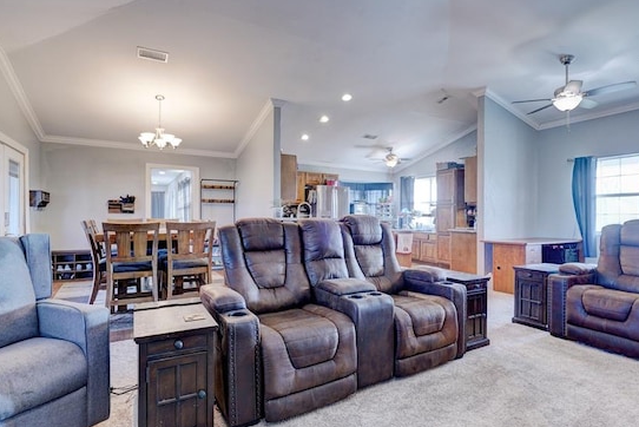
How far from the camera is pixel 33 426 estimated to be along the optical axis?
1620 millimetres

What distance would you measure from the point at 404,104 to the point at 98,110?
548 cm

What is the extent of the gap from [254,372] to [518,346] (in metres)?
2.63

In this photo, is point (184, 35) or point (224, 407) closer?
point (224, 407)

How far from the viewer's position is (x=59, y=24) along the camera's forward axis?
4022 millimetres

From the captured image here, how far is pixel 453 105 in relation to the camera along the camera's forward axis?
22.4 feet

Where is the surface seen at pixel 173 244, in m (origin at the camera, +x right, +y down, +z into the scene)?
(-1.72, 0.37, 4.16)

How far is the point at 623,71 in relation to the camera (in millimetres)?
4909

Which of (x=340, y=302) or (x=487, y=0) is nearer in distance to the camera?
(x=340, y=302)

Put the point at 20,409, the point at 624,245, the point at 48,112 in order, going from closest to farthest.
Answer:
the point at 20,409
the point at 624,245
the point at 48,112

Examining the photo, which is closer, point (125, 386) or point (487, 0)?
point (125, 386)

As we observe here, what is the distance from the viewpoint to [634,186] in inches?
232

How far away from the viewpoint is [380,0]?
380 centimetres

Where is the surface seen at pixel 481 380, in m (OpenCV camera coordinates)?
(1.22, 1.26, 2.57)

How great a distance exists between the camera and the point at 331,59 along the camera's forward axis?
494 cm

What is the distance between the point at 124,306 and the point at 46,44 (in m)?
3.38

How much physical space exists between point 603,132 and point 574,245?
82.6 inches

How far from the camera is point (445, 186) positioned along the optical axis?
7771 millimetres

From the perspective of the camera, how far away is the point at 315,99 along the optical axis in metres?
6.09

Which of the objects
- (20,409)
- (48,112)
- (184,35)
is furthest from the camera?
(48,112)

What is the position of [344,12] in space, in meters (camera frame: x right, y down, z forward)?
(0.29, -2.26, 3.97)

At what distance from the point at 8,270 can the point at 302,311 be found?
5.97 ft

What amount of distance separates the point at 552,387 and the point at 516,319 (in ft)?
5.49
